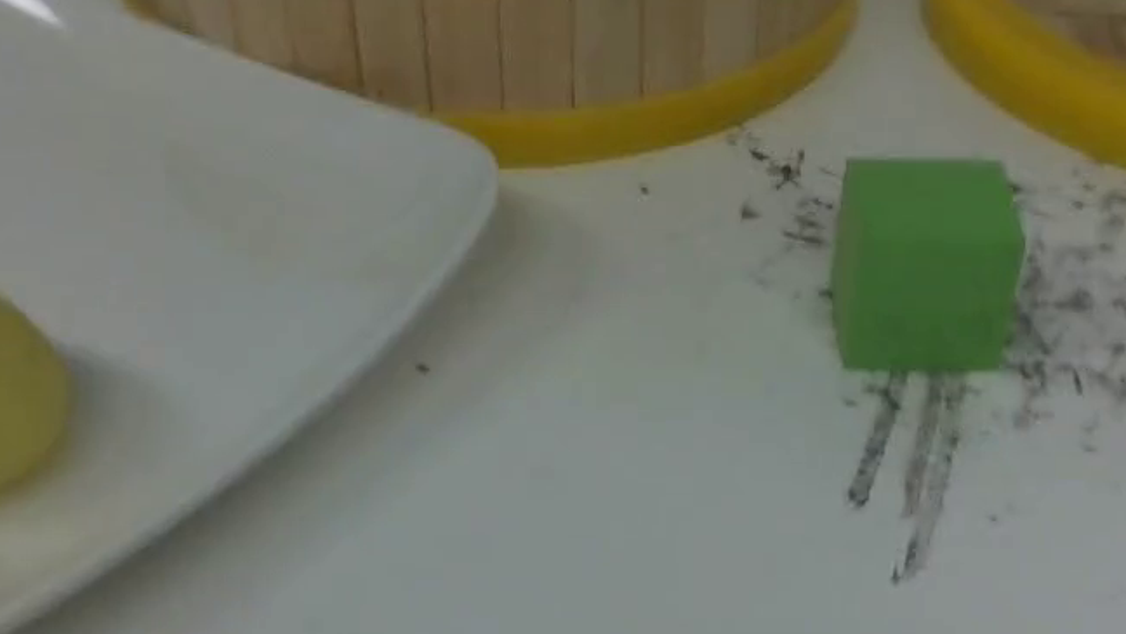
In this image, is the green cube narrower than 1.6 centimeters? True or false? false
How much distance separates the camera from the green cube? 32.6 centimeters, roughly.
